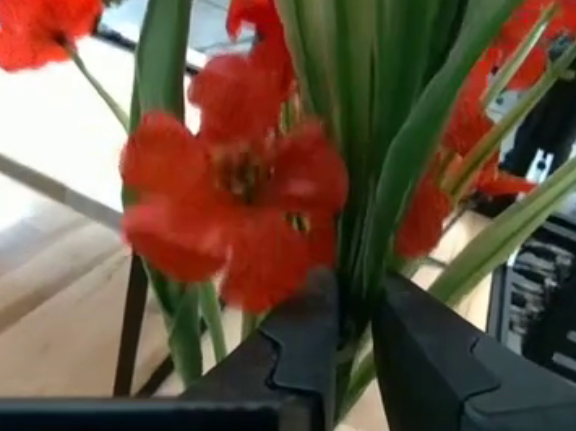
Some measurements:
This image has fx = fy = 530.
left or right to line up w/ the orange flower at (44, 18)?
left
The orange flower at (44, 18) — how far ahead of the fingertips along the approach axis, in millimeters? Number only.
60
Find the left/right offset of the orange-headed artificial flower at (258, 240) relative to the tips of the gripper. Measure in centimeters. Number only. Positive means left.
+1.9
